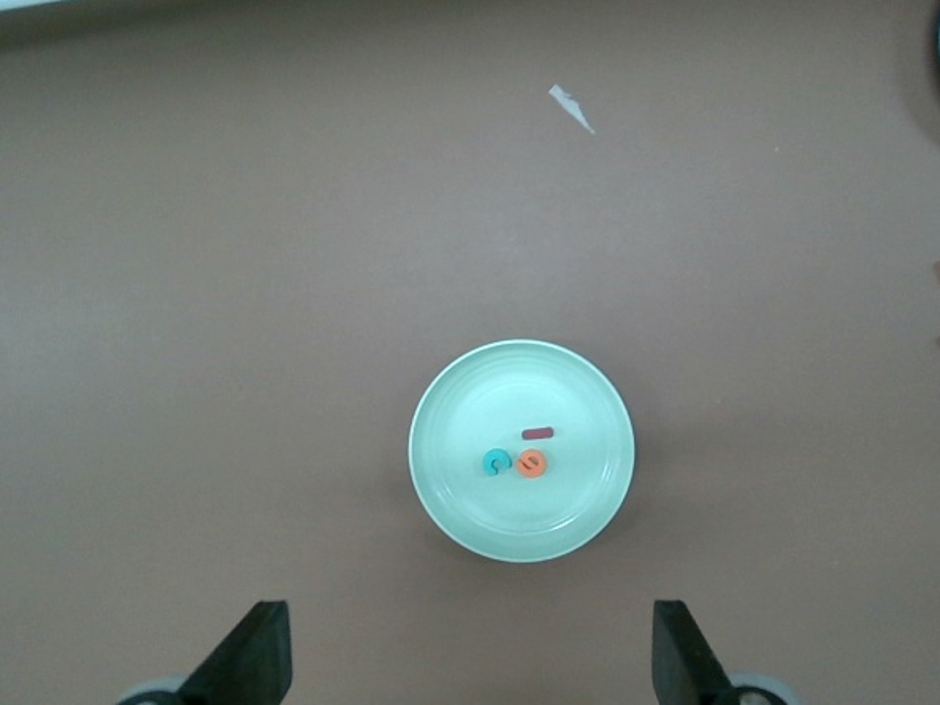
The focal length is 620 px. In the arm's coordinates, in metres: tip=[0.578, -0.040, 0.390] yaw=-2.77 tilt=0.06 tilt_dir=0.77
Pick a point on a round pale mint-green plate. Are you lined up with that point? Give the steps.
Round pale mint-green plate: pixel (501, 390)
Going straight down, the gripper lands at: (526, 402)
Error right in the picture ≈ -0.022 m
Error up in the picture ≈ 0.012 m
Picture right, in the arm's axes = (cos(yaw), sin(yaw)) = (cos(-2.77), sin(-2.77)) = (-0.932, -0.363)
Picture up, in the arm's axes = (-sin(yaw), cos(yaw)) = (0.363, -0.932)
Move = error right * picture right + error up * picture up = -0.022 * (-0.932, -0.363) + 0.012 * (0.363, -0.932) = (0.025, -0.003) m
Goal = tip + move = (0.578, -0.040) + (0.025, -0.003) = (0.603, -0.043) m
Distance to move = sqrt(0.025^2 + (-0.003)^2) = 0.025 m
Lined up (within 0.02 m)? 0.025 >= 0.02, so no
